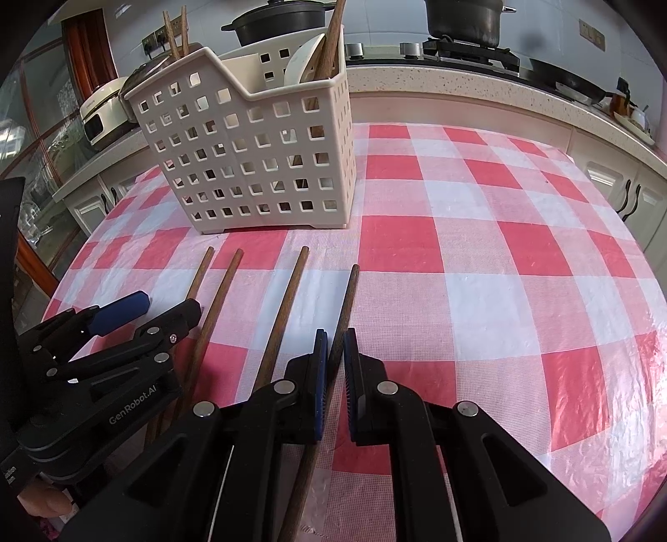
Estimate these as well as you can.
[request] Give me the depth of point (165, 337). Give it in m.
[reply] Estimated at 0.109 m.
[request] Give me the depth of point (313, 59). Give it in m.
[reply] Estimated at 0.125 m.
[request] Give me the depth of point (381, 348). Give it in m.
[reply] Estimated at 0.128 m.
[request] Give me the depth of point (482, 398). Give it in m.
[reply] Estimated at 0.101 m.
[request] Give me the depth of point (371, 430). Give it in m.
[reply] Estimated at 0.061 m.
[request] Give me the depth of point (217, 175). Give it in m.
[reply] Estimated at 0.160 m.
